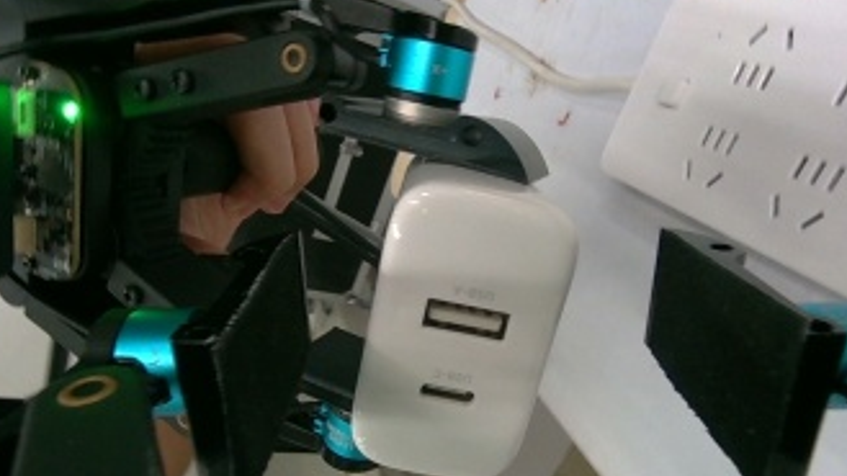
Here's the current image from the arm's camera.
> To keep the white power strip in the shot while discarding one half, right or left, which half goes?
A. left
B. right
A
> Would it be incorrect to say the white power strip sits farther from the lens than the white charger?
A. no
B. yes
A
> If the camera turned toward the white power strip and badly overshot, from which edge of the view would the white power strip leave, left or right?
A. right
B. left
B
